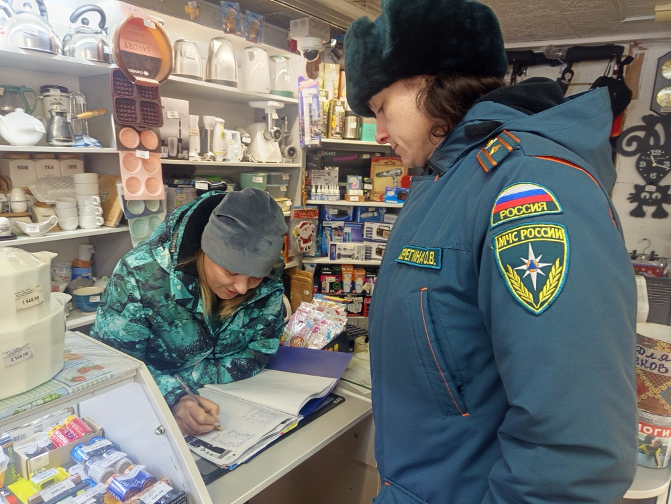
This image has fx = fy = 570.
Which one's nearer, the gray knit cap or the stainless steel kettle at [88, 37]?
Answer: Comparing how far the gray knit cap and the stainless steel kettle at [88, 37] are from the camera, the nearer is the gray knit cap.
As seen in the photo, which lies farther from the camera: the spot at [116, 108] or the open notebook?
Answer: When the spot at [116, 108] and the open notebook are compared by camera distance, the farther is the spot at [116, 108].
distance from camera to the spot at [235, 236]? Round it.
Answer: The spot at [235, 236] is at a depth of 4 feet.
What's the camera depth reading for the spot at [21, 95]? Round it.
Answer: The spot at [21, 95] has a depth from the camera of 6 feet.
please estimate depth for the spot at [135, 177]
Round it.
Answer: From the viewpoint of this photo, the spot at [135, 177] is 7 feet away.
